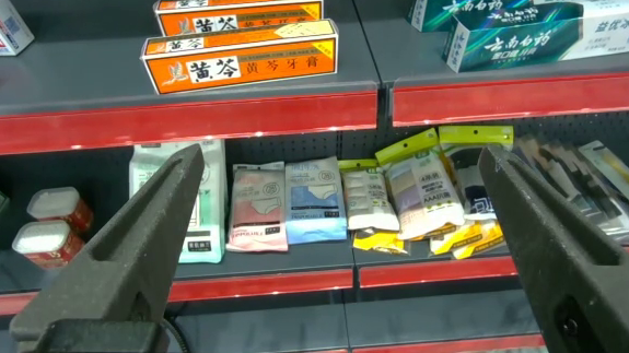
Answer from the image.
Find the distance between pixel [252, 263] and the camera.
Maybe 27.2 inches.
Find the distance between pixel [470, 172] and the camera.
Maybe 27.6 inches.
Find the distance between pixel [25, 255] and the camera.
Maybe 25.8 inches.
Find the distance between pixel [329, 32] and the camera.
Maybe 13.6 inches.
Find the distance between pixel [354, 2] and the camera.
Maybe 19.8 inches.
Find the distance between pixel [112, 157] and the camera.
Maybe 30.4 inches.
